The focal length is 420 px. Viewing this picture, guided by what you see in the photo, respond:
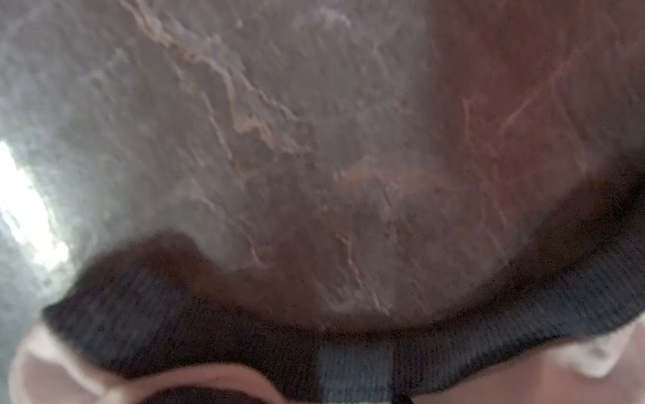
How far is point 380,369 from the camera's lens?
0.10 meters

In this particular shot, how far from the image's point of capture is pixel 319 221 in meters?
0.09

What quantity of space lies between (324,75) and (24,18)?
0.05 m

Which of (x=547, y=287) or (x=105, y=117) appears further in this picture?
(x=547, y=287)

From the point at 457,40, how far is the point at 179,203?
62 millimetres

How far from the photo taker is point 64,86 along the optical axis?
0.239 feet

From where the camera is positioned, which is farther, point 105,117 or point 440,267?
point 440,267

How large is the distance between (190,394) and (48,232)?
0.04 m

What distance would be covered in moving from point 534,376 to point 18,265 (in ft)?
0.36

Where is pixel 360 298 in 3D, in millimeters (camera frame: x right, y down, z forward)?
(9, 20, 96)

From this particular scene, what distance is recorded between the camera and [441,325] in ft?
0.33

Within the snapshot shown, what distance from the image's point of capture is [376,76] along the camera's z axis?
0.08m

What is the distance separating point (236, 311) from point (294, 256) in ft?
0.06

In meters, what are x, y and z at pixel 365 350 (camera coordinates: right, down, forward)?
(0.010, 0.031, 0.097)

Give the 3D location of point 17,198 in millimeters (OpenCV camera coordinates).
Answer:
(-56, -1, 77)

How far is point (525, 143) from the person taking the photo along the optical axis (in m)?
0.09

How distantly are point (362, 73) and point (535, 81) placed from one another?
38 millimetres

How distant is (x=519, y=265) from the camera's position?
10.0 cm

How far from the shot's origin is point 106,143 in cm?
7.7

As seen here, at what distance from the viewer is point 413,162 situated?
8.8cm
